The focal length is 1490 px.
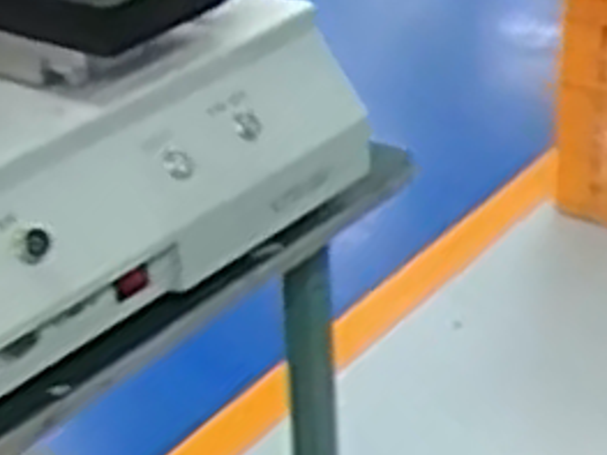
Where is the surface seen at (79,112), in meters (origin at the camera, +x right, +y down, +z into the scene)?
(-0.140, -0.072, 0.926)

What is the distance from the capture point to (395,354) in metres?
2.18

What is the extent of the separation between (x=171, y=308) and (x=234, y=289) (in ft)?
0.21

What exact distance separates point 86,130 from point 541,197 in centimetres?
153.4

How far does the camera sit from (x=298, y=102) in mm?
1013

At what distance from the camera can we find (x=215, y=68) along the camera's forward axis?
996mm

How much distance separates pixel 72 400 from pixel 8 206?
13.6cm

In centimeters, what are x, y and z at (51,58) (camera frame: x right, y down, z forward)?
(-16.1, -10.8, 94.7)

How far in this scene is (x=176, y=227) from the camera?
94.7 cm

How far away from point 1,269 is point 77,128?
11.0 centimetres

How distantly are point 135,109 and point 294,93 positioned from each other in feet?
0.40

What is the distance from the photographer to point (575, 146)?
90.43 inches

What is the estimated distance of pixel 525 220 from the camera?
90.20 inches

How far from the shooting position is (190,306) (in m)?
0.98

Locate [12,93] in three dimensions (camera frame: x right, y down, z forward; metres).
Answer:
(-0.185, -0.086, 0.941)

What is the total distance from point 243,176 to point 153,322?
11.4 cm

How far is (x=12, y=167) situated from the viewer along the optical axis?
87.9 centimetres

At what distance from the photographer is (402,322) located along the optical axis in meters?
2.18
